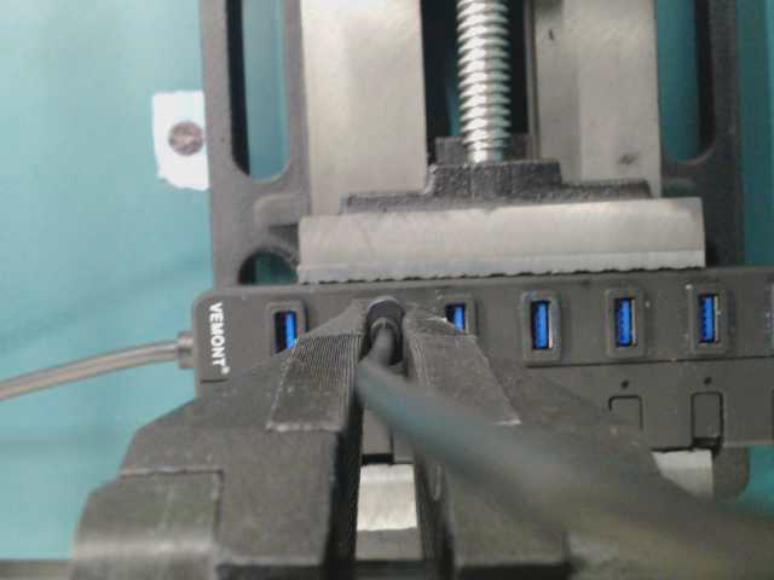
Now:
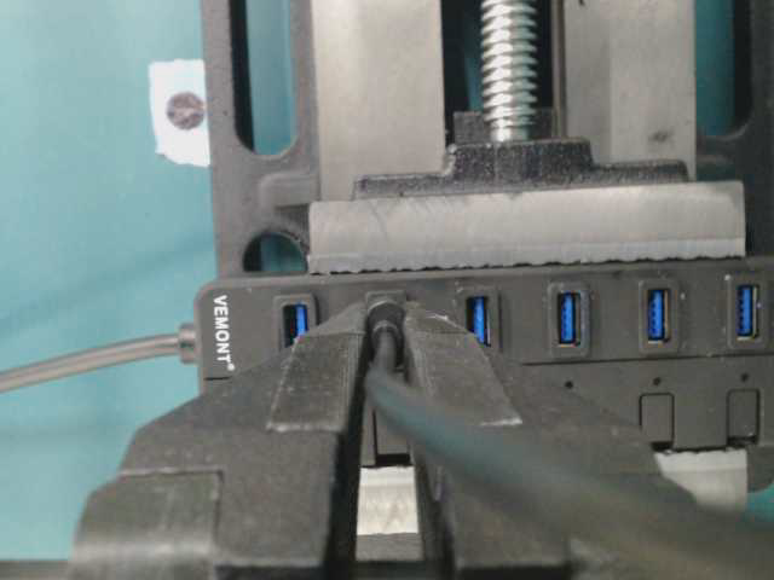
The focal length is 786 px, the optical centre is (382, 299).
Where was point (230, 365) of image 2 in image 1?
[224, 368]
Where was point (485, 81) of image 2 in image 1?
[463, 107]
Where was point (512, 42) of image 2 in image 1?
[486, 72]
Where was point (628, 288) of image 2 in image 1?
[596, 296]
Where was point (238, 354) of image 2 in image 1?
[232, 358]
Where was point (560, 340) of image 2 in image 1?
[533, 345]
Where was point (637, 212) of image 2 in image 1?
[604, 226]
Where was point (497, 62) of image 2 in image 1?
[473, 90]
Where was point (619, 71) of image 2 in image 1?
[588, 100]
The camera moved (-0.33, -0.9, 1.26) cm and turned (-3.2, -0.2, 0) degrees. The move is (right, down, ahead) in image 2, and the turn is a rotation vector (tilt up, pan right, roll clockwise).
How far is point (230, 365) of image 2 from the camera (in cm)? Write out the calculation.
Match in image 1: (224, 368)
Lens distortion: small
Corrected for the turn = (224, 368) rotated by (3.2, 0.2, 0) degrees = (227, 324)
Shift in y = 324 − 365 = -41 px
Pixels from centre = 324 − 299 = 25 px
Depth = (focal length × move down − pixels from centre × move ahead) ÷ shift = (786 × (-0.9) − 25 × 1.26) ÷ (-41) = (-707.4 − 31.5) ÷ (-41) = -738.9 ÷ (-41) = 18.0 cm
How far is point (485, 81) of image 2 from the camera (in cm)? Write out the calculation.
Match in image 1: (463, 107)
Lens distortion: small
Corrected for the turn = (463, 107) rotated by (3.2, 0.2, 0) degrees = (467, 60)
Shift in y = 60 − 81 = -21 px
Pixels from centre = 60 − 299 = -239 px
Depth = (focal length × move down − pixels from centre × move ahead) ÷ shift = (786 × (-0.9) − (-239) × 1.26) ÷ (-21) = (-707.4 − (-301.14)) ÷ (-21) = -406.26 ÷ (-21) = 19.3 cm
